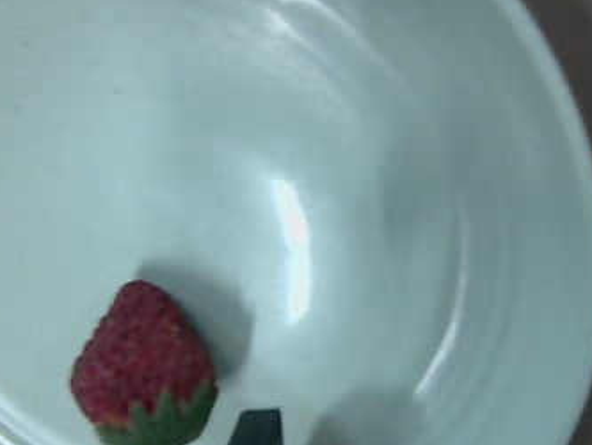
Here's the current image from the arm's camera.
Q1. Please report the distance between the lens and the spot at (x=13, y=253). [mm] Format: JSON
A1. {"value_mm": 210}

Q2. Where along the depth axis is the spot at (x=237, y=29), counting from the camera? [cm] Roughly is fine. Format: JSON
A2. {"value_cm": 17}

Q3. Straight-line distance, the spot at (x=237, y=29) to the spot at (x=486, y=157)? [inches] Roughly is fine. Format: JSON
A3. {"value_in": 2}

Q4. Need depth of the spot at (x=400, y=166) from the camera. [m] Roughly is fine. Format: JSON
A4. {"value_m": 0.17}

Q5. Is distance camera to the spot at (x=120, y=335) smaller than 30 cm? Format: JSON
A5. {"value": true}

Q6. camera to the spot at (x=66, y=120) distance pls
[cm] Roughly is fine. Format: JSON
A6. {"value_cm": 19}

